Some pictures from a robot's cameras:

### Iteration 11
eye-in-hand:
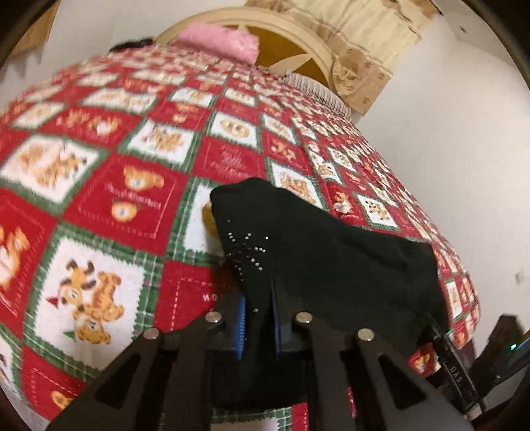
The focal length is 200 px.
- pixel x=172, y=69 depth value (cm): 41
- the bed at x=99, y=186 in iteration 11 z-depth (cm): 13
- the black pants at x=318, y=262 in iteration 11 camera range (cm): 15

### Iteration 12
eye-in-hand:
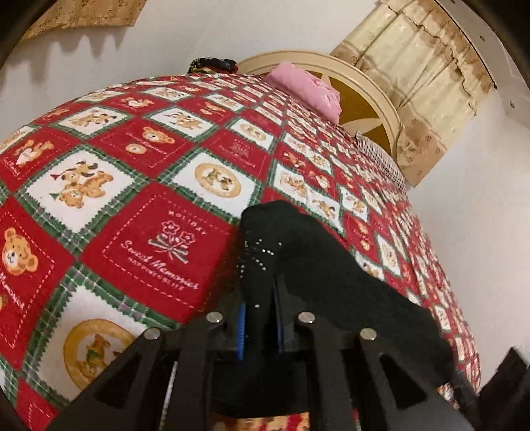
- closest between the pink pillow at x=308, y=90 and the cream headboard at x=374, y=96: pink pillow
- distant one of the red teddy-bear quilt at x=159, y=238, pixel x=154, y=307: red teddy-bear quilt at x=159, y=238
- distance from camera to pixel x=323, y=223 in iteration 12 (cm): 28
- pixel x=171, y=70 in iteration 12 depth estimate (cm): 121
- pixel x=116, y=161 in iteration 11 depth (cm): 16
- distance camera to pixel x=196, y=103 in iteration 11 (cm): 31
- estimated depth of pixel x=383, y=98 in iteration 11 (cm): 145
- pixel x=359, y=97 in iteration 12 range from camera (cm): 131
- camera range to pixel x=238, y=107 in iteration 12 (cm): 41
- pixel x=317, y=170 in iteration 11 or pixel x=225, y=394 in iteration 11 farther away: pixel x=317, y=170 in iteration 11
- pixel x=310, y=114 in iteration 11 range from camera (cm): 69
